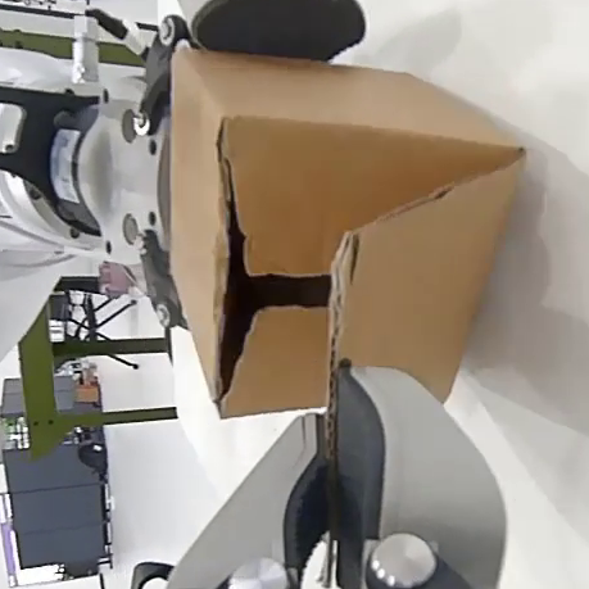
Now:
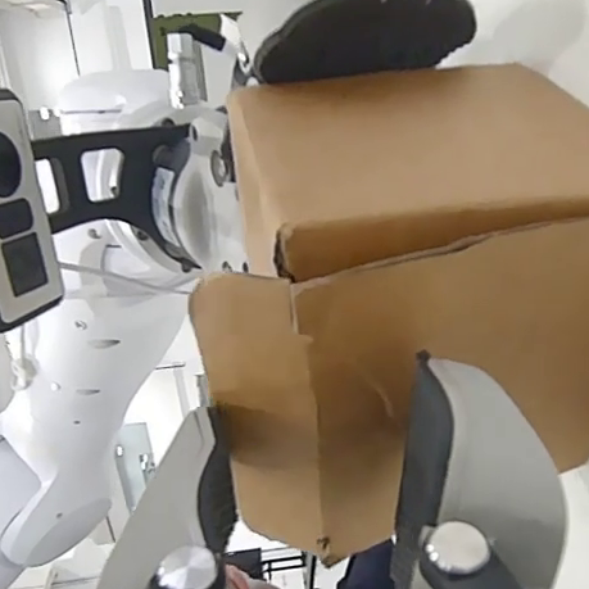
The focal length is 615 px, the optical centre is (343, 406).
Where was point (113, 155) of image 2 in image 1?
[15, 113]
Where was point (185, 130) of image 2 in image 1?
[92, 96]
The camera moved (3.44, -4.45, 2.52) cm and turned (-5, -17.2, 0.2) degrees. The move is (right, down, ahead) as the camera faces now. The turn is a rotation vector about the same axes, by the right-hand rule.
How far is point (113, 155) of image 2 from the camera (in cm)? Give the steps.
In image 1: (15, 113)
Lens distortion: small
With the camera's turn undone = (15, 113) rotated by (5, 17.2, -0.2) degrees = (215, 80)
Parallax in x = 215 - 113 = 102 px
Pixels from centre = 215 - 343 = -128 px
Depth = (focal length · move right - pixels from centre · move ahead) / parallax = (615 · 3.44 - (-128) · 2.52) / 102 = (2115.6 - (-322.56)) / 102 = 2438.16 / 102 = 23.9 cm
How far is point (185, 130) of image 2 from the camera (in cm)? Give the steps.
In image 1: (92, 96)
Lens distortion: small
With the camera's turn undone = (92, 96) rotated by (5, 17.2, -0.2) degrees = (281, 52)
Parallax in x = 281 - 185 = 96 px
Pixels from centre = 281 - 343 = -62 px
Depth = (focal length · move right - pixels from centre · move ahead) / parallax = (615 · 3.44 - (-62) · 2.52) / 96 = (2115.6 - (-156.24)) / 96 = 2271.84 / 96 = 23.7 cm
